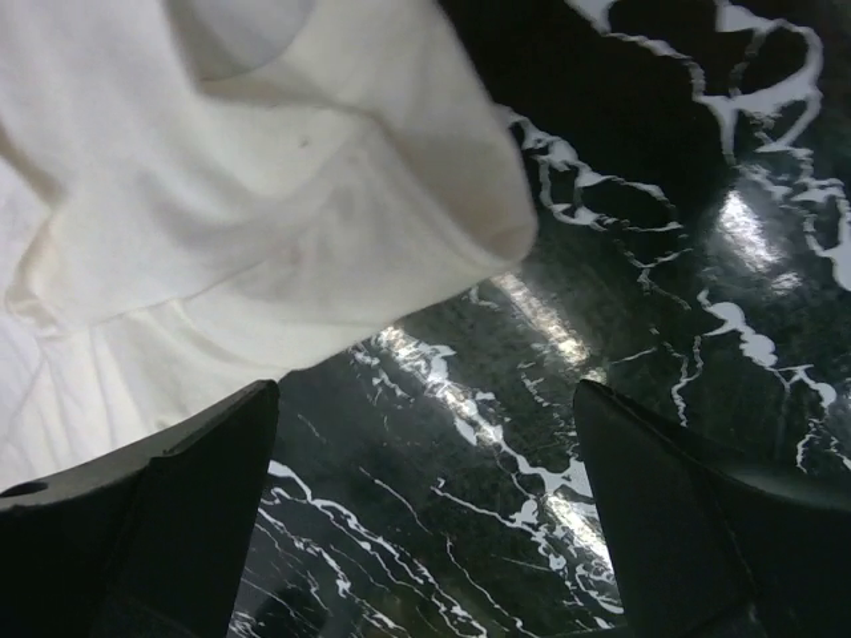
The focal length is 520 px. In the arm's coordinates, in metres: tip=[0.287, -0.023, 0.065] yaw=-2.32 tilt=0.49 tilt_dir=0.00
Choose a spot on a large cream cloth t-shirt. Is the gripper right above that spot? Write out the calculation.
Large cream cloth t-shirt: pixel (208, 235)
Going straight down, the gripper lands at: (475, 307)
Offset right in the picture ≈ -0.103 m
Offset up in the picture ≈ 0.021 m
Picture right, in the arm's axes = (cos(yaw), sin(yaw)) = (cos(-2.32), sin(-2.32)) = (-0.681, -0.732)
Picture up, in the arm's axes = (-sin(yaw), cos(yaw)) = (0.732, -0.681)
Move = offset right × picture right + offset up × picture up = -0.103 × (-0.681, -0.732) + 0.021 × (0.732, -0.681) = (0.086, 0.061) m
Target = tip + move = (0.287, -0.023) + (0.086, 0.061) = (0.373, 0.038) m
Length of the move = √(0.086² + 0.061²) = 0.105 m
Lined up (within 0.02 m)? 0.105 ≥ 0.02, so no
